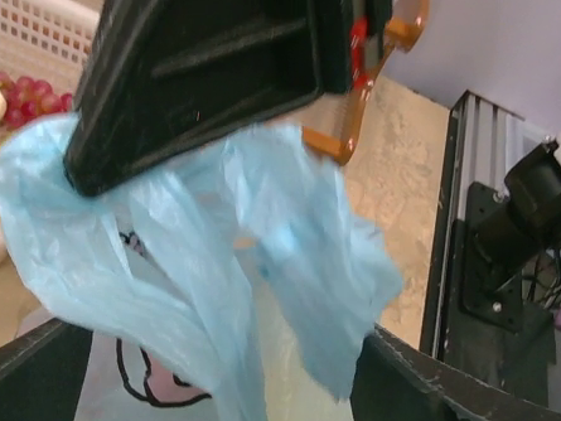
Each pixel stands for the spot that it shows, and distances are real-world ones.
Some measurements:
Report the point-to-point distance between point (x=362, y=0) and point (x=338, y=305).
8.9 centimetres.
Find the distance between point (x=488, y=18) and the camera.
69.6 centimetres.
Estimate depth: point (x=59, y=110).
44.0 centimetres.
How much farther into the scene does point (x=478, y=351) lie than point (x=338, y=305)?
36.7 centimetres.
Along the viewing direction, how far away is point (x=27, y=400)?
9.6 centimetres.
For the log: distance between point (x=488, y=18) and point (x=478, y=351)?
45.3 centimetres.
I'm trying to figure out if point (x=5, y=383) or point (x=362, y=0) is closer to the camera. Which?
Point (x=5, y=383).
Point (x=5, y=383) from point (x=27, y=400), distance?
1.1 centimetres.
